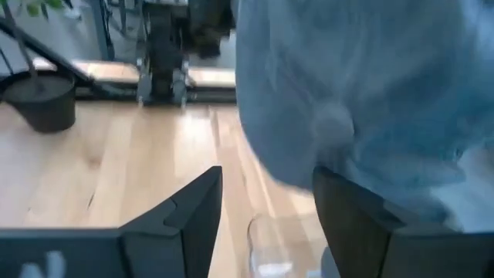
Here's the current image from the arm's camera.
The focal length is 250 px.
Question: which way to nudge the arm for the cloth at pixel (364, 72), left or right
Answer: right

